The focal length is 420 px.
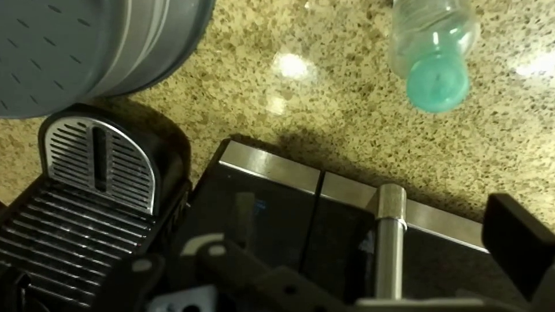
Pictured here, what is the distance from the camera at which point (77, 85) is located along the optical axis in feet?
0.796

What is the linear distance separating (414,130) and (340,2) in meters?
0.105

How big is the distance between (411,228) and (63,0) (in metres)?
0.247

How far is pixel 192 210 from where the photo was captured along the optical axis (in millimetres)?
263

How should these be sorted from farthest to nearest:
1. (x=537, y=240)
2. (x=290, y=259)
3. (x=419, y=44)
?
1. (x=290, y=259)
2. (x=419, y=44)
3. (x=537, y=240)

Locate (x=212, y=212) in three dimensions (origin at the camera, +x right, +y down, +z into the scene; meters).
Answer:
(-0.040, 0.035, 0.264)

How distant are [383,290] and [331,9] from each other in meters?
0.169

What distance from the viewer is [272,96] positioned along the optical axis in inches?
12.33

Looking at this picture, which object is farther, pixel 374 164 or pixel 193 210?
pixel 374 164

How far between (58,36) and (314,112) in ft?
0.553

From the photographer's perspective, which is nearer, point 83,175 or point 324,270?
point 324,270

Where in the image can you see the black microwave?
[261,208]

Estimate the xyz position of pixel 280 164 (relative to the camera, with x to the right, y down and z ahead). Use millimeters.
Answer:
(2, 6, 308)

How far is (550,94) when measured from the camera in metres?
0.263

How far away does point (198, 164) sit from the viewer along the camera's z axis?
374mm

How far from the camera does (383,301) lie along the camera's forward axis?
0.097 meters

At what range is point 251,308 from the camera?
3.61 inches

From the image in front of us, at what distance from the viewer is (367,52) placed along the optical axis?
276 mm
